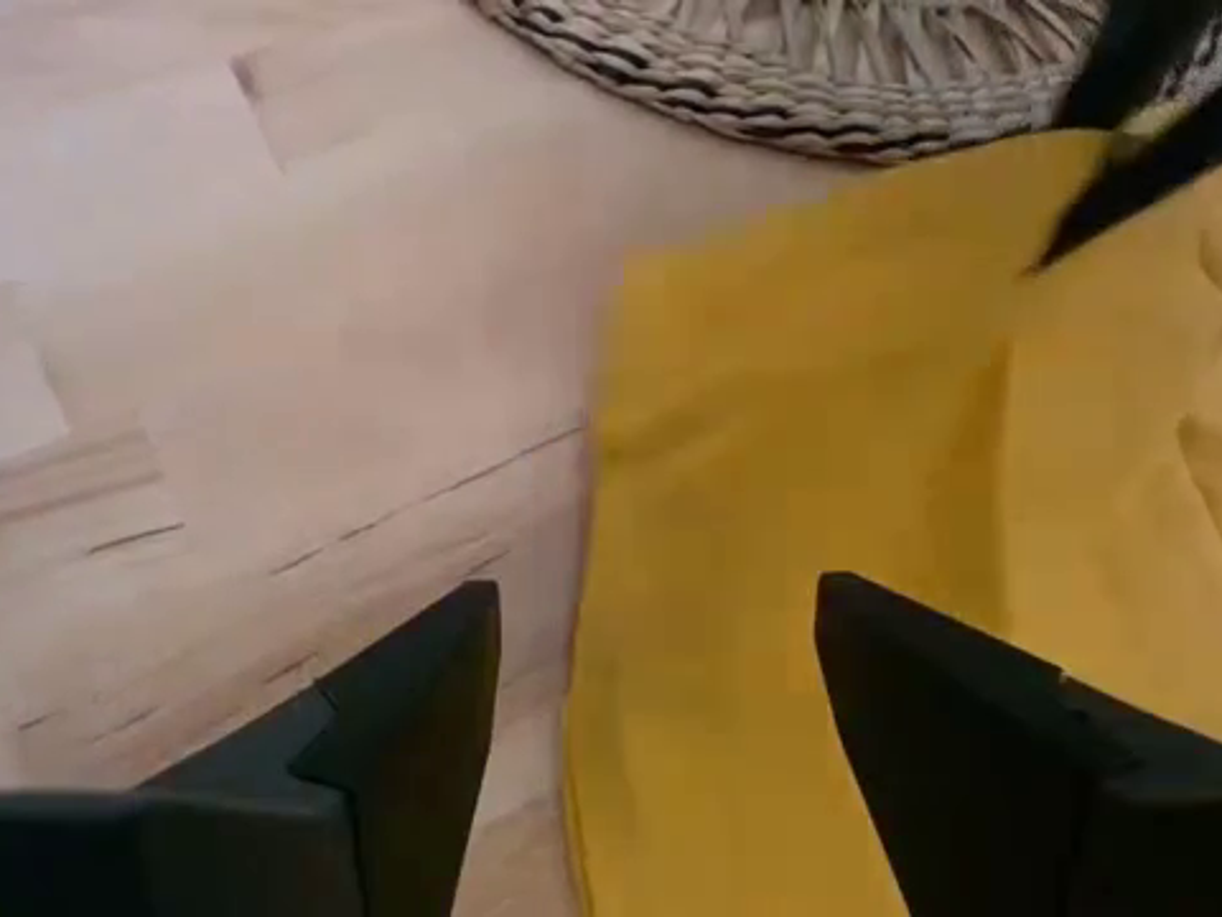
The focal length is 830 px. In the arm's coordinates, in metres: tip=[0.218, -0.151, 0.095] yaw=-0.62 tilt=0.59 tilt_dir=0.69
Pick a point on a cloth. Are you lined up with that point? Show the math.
Cloth: at (1078, 447)
Spot straight below the gripper: (562, 629)
Offset right in the picture ≈ 0.158 m
Offset up in the picture ≈ 0.055 m
Picture right, in the arm's axes = (cos(yaw), sin(yaw)) = (cos(-0.62), sin(-0.62)) = (0.814, -0.581)
Picture up, in the arm's axes = (-sin(yaw), cos(yaw)) = (0.581, 0.814)
Move = offset right * picture right + offset up * picture up = 0.158 * (0.814, -0.581) + 0.055 * (0.581, 0.814) = (0.161, -0.047) m
New position = tip + move = (0.218, -0.151) + (0.161, -0.047) = (0.379, -0.198) m
Distance to move = sqrt(0.161^2 + (-0.047)^2) = 0.168 m
Lined up (within 0.02 m)? 0.168 >= 0.02, so no
